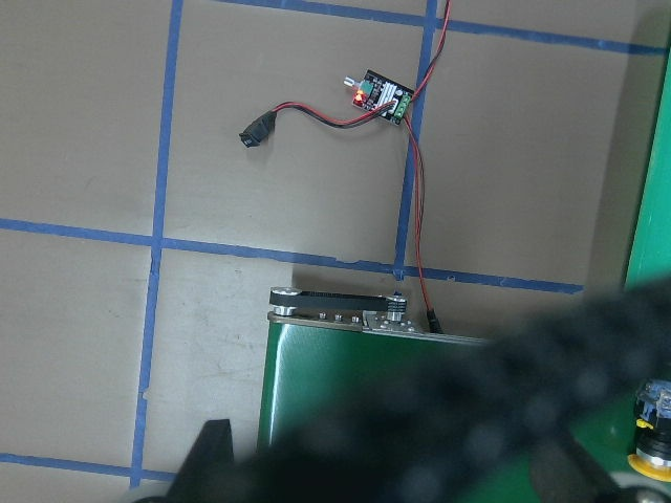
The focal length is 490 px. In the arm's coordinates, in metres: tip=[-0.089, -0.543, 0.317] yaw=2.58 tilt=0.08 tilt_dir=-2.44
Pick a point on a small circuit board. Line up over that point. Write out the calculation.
Small circuit board: at (375, 89)
Going straight down, the gripper lands at: (376, 427)
Error right in the picture ≈ 0.032 m
Error up in the picture ≈ 0.199 m
Picture right, in the arm's axes = (cos(yaw), sin(yaw)) = (cos(2.58), sin(2.58)) = (-0.846, 0.533)
Picture up, in the arm's axes = (-sin(yaw), cos(yaw)) = (-0.533, -0.846)
Move = error right × picture right + error up × picture up = 0.032 × (-0.846, 0.533) + 0.199 × (-0.533, -0.846) = (-0.133, -0.151) m
Goal = tip + move = (-0.089, -0.543) + (-0.133, -0.151) = (-0.222, -0.694) m
Distance to move = √((-0.133)² + (-0.151)²) = 0.201 m
Lined up before the move (within 0.02 m)? 0.201 ≥ 0.02, so no
